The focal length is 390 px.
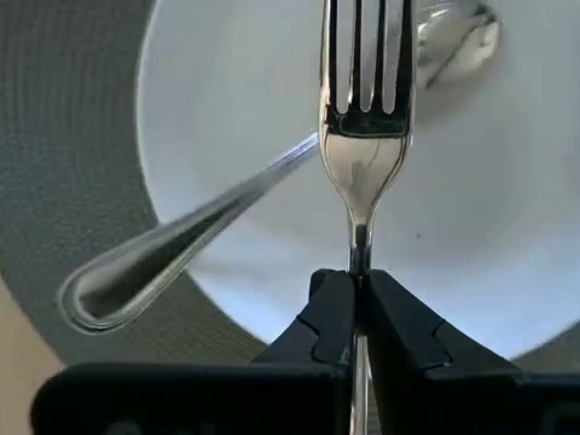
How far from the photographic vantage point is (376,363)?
7.7 centimetres

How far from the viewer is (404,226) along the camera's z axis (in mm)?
181

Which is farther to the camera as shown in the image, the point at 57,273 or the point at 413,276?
the point at 57,273

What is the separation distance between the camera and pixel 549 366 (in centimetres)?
17.9

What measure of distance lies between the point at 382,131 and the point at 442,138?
8.7cm

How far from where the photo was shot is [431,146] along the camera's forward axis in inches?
6.81

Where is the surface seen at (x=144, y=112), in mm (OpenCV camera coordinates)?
(-67, -48, 184)

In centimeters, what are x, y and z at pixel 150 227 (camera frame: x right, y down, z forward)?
(-6.8, 0.5, 19.6)

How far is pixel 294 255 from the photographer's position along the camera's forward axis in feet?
0.62

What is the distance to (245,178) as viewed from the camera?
0.606 ft

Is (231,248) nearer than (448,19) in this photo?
No

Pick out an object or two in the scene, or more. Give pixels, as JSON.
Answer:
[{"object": "spoon", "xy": [185, 230]}]

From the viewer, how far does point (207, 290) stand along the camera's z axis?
0.625ft

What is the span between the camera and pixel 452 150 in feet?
0.57

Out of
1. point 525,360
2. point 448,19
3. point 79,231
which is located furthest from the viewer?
point 79,231

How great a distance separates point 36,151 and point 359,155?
175mm

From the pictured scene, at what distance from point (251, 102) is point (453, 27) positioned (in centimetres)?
9.2

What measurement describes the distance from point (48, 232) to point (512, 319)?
0.771 ft
